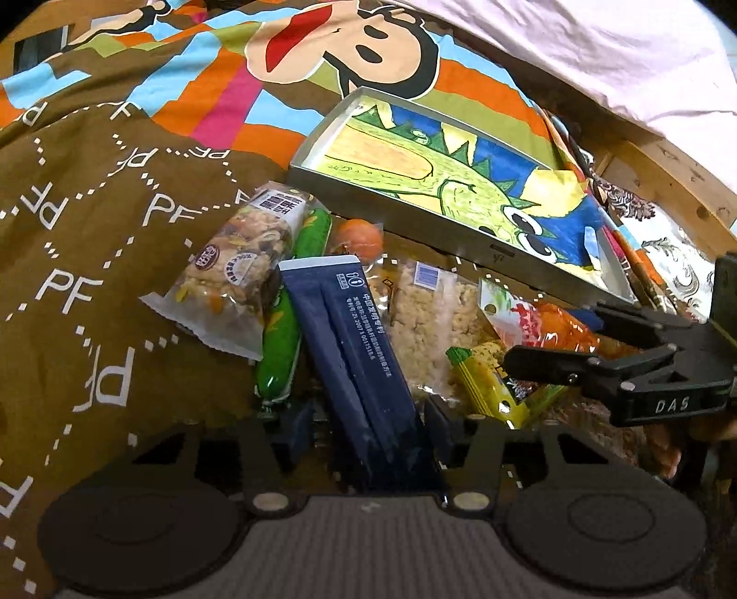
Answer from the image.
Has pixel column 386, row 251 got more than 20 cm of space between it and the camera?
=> Yes
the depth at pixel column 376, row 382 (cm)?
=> About 14.7 cm
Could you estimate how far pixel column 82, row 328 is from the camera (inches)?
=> About 4.6 in
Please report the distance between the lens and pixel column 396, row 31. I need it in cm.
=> About 43.7 cm
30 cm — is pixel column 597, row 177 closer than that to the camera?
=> No
